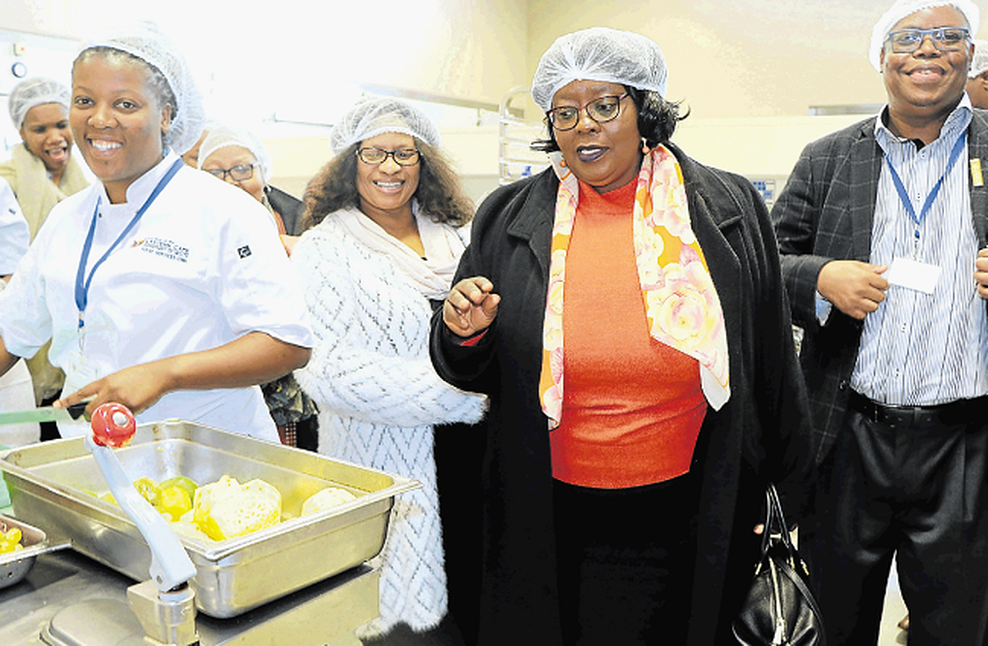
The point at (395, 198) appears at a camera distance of 260 centimeters.
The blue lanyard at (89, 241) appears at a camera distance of 199 centimeters.
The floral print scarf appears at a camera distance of 200 centimeters.
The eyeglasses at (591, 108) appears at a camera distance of 207 centimeters.
